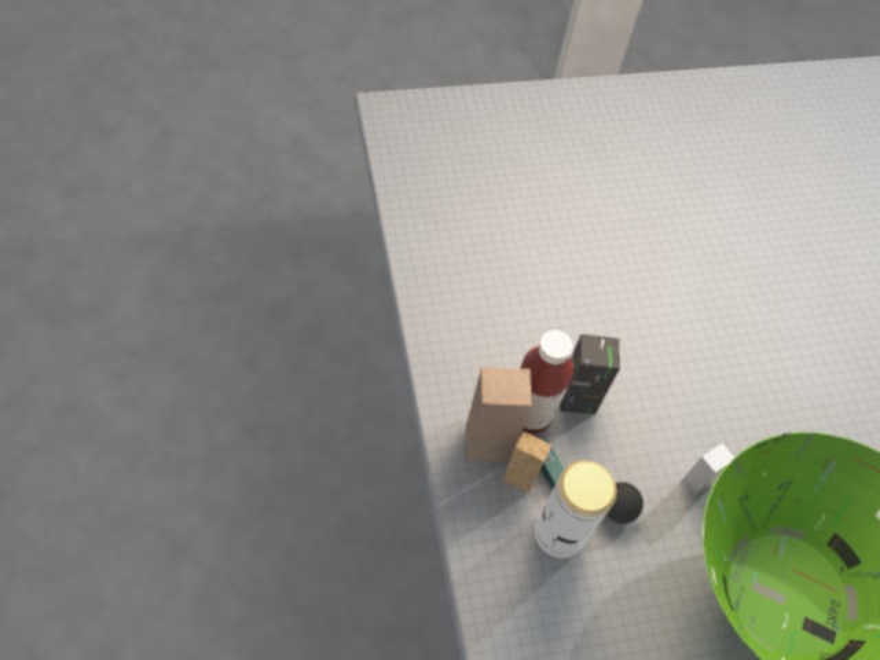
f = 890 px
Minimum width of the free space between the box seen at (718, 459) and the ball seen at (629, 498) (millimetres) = 59
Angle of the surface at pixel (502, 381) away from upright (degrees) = 90
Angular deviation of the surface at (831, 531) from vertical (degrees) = 32
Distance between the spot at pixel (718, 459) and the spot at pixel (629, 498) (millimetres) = 99
